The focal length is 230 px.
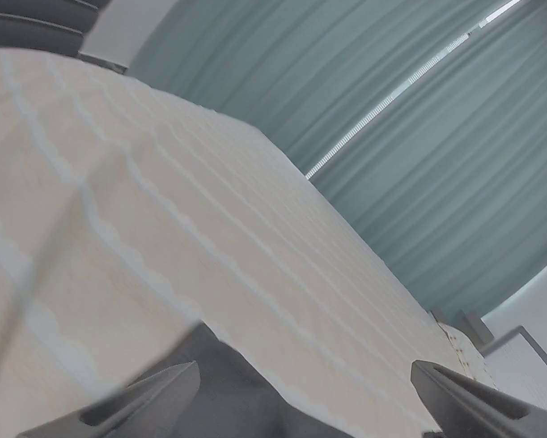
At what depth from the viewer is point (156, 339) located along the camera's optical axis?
121 millimetres

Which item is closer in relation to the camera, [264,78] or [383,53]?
[383,53]

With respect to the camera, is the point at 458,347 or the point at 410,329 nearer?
the point at 410,329

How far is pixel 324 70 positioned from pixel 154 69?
1.241 m

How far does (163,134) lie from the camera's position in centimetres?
33.7

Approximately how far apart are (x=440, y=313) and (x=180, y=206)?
171.2cm

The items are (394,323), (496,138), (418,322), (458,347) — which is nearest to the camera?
(394,323)

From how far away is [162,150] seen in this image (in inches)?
11.84

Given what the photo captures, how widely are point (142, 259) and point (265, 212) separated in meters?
0.255

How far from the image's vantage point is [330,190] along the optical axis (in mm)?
1340

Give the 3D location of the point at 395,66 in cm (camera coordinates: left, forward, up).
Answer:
(-65.1, 110.1, 89.6)

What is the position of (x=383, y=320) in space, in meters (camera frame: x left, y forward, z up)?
(-0.228, 0.421, -0.211)

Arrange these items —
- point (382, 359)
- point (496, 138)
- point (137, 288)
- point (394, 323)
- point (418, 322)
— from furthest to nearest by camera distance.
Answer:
point (496, 138)
point (418, 322)
point (394, 323)
point (382, 359)
point (137, 288)

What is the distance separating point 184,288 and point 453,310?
1.874 meters

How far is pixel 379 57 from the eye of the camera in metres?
1.119

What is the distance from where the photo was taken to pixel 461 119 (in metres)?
1.032

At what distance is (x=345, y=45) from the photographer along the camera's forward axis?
1166mm

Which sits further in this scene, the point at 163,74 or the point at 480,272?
the point at 163,74

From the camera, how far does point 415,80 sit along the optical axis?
107.8 cm

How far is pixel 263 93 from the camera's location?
1.363 meters

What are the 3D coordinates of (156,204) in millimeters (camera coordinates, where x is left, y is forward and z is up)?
(112, 215, 16)

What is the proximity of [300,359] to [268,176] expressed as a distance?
0.476 m

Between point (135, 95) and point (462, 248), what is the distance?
1.699 meters
